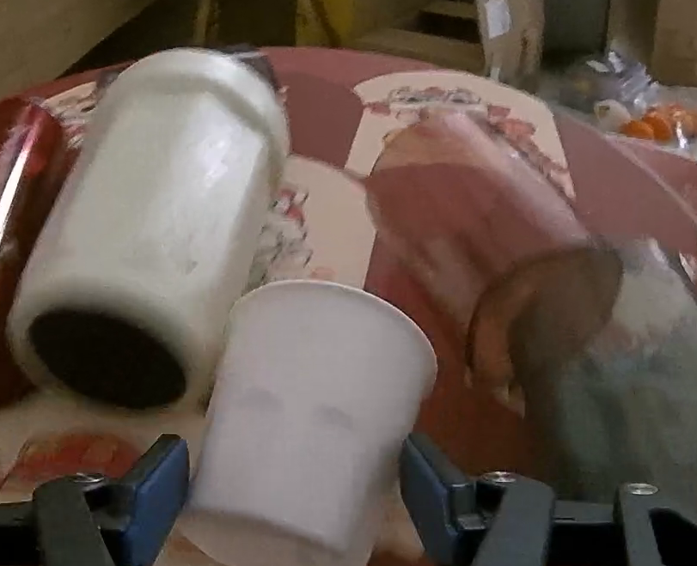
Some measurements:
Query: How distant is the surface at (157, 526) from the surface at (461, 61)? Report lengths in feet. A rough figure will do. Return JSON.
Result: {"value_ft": 4}
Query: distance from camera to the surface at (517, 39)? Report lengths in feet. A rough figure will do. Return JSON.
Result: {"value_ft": 4}
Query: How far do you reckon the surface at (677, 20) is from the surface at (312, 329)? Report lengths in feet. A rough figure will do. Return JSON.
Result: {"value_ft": 6}
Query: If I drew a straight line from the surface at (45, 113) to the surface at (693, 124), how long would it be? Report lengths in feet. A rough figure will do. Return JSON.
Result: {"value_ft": 5}
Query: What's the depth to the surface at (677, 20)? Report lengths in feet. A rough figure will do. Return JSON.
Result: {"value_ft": 5}
